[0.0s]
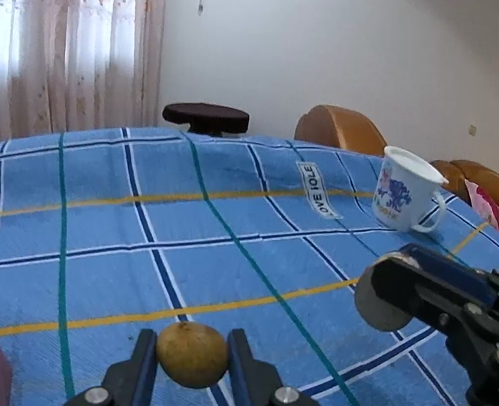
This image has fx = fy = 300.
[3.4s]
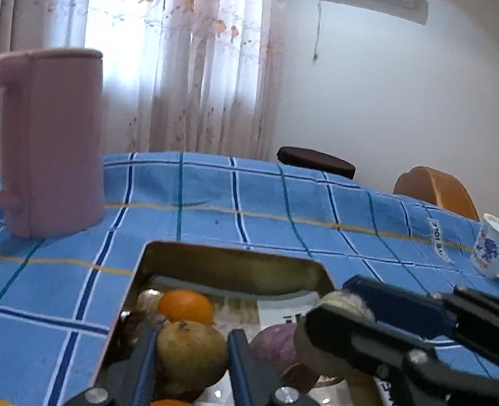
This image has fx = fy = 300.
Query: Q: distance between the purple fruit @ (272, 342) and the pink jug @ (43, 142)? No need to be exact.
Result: 0.28 m
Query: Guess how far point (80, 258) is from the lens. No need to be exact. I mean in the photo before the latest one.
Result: 0.21 m
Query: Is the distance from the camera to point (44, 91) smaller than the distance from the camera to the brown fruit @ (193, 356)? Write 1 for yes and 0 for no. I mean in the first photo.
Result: 0
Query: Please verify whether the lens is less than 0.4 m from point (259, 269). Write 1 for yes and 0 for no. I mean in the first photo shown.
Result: 1
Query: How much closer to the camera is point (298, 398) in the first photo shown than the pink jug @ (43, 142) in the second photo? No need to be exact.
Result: 0.18 m
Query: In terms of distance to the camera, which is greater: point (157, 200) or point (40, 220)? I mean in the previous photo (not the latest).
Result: Point (157, 200)
